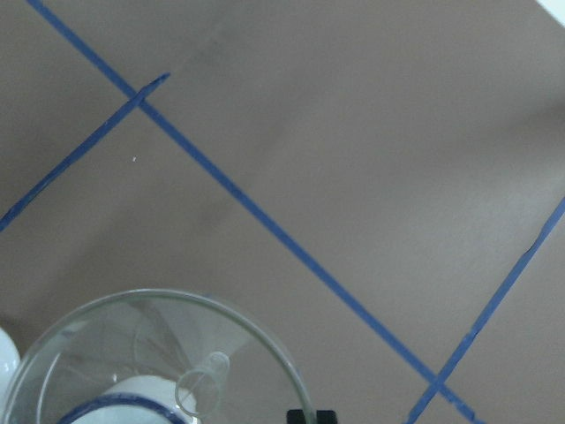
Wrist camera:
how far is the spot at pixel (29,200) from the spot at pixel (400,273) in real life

36.4 cm

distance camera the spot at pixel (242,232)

40.4 cm

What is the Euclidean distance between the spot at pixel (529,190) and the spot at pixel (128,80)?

45.8 cm

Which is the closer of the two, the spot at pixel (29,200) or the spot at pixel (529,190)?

The spot at pixel (29,200)

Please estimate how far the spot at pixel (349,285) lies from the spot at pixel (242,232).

12.0 cm

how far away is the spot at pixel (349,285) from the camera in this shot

41.5 cm

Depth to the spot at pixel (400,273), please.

42.7 cm

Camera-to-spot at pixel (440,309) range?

42.9 cm

